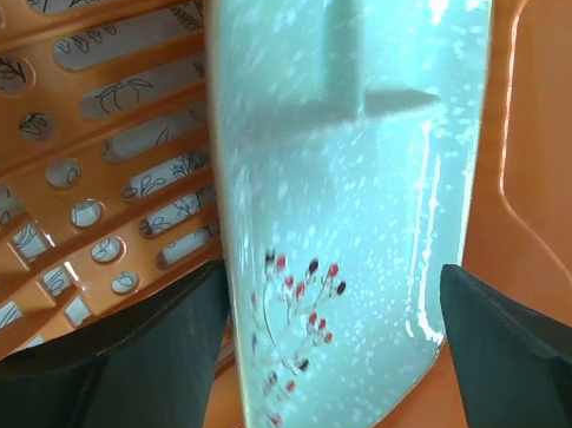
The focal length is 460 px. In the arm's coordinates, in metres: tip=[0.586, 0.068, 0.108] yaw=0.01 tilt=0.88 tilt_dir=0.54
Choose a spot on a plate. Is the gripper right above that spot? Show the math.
Plate: pixel (348, 44)
Where the gripper would land: (214, 209)
Offset right in the image ≈ 0.025 m
Offset up in the image ≈ 0.066 m
Image right, in the arm's axes = (cos(yaw), sin(yaw)) = (cos(0.01), sin(0.01)) = (1.000, 0.010)
Image up, in the arm's axes = (-sin(yaw), cos(yaw)) = (-0.010, 1.000)
Move = offset right · image right + offset up · image up = 0.025 · (1.000, 0.010) + 0.066 · (-0.010, 1.000) = (0.024, 0.066) m
Target = tip + move = (0.586, 0.068) + (0.024, 0.066) = (0.610, 0.134) m
Length of the move = √(0.024² + 0.066²) = 0.070 m
Lined up (within 0.02 m)? 0.070 ≥ 0.02, so no
